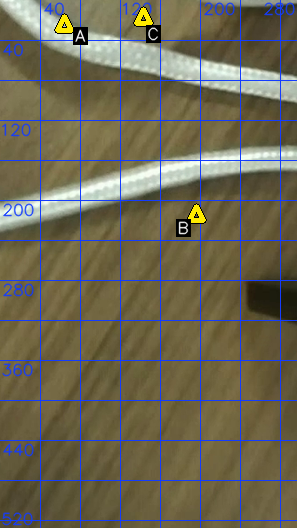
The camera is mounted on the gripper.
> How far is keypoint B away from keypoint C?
~5.1 cm
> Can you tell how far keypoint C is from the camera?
~16.0 cm
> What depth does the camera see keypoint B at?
~16.1 cm
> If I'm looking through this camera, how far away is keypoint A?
~15.1 cm
